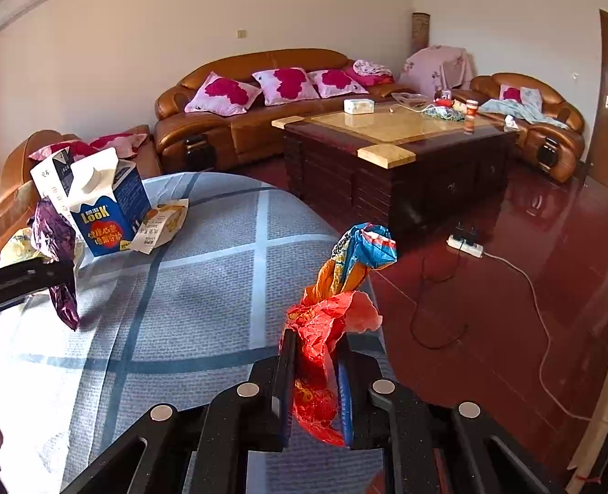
camera to pixel (417, 107) distance pls
Report lengths in centimeters. Digits only.
141.9
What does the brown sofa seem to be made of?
leather or imitation leather
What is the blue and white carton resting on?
the cloth-covered table
From where this photo was taken, how far away is the red-and-orange wrapper at (327, 325), in centimeters? Digits only.
9.6
Please estimate how far the red-and-orange wrapper at (327, 325) lies from pixel (256, 314). Report lengths in centimeters. Digits only.
9.6
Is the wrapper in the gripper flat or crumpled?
The wrapper is crumpled.
